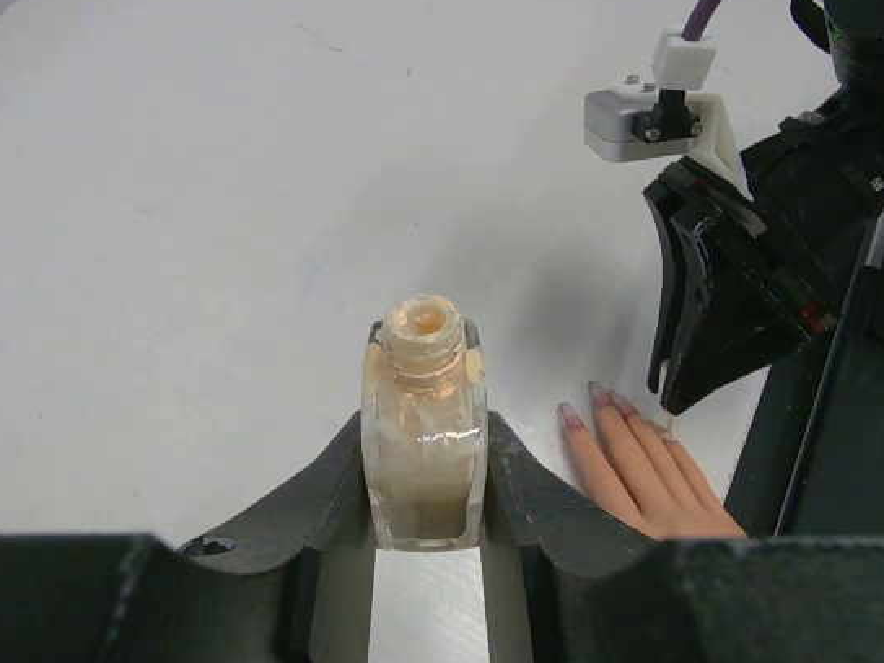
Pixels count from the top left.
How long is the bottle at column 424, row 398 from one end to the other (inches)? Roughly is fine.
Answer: 2 in, roughly.
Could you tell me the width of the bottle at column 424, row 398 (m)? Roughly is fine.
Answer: I'd put it at 0.02 m.
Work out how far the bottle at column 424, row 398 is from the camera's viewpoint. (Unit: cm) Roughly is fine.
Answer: That's 11 cm.
